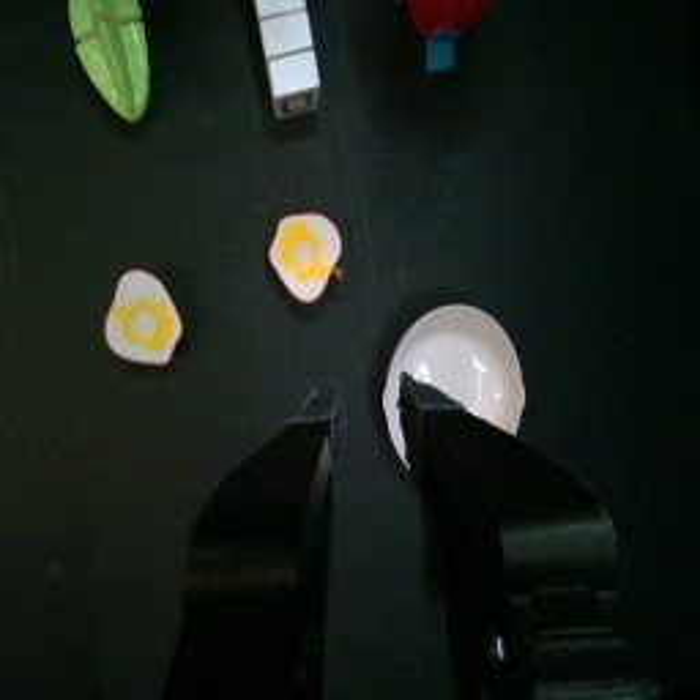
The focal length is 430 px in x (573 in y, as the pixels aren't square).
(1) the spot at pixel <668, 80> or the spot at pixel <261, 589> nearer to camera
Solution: The spot at pixel <261, 589>.
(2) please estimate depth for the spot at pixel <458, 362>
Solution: 377 millimetres.
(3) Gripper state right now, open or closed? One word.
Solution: Open
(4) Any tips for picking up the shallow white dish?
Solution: Pinch the rim gently, keep it level
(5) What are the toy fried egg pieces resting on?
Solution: On the dark tabletop
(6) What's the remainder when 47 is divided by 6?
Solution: The remainder is 5, since 6 times 7 is 42.
